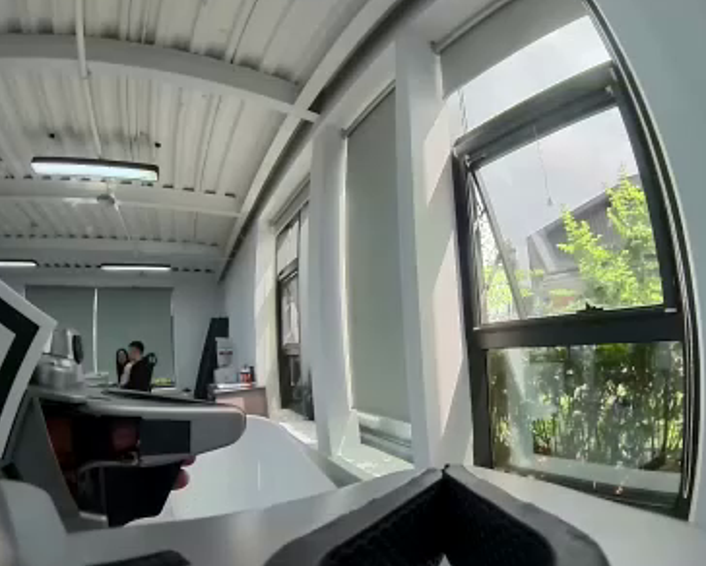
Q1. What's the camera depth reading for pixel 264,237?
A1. 3.442 m.

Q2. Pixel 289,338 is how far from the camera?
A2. 3.020 m.

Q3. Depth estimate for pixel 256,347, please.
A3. 3.170 m.

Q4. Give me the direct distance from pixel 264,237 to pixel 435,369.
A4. 2.913 m.

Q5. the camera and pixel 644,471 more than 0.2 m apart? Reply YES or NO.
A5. YES.

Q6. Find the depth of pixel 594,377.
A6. 0.713 m.

